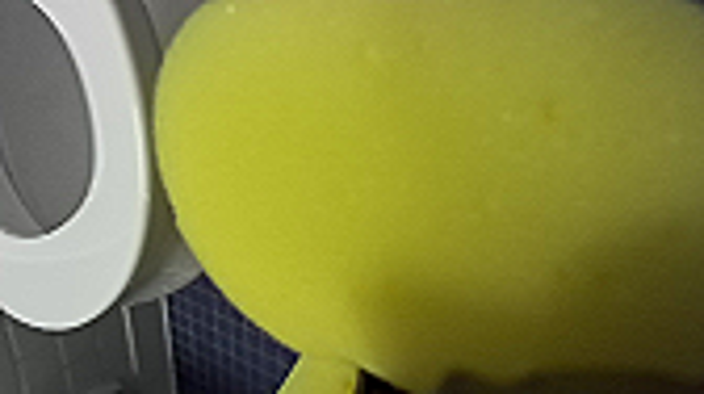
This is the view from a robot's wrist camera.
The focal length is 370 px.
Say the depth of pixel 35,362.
31.6 inches
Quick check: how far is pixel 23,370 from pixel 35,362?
1.0 inches
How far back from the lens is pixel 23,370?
30.9 inches
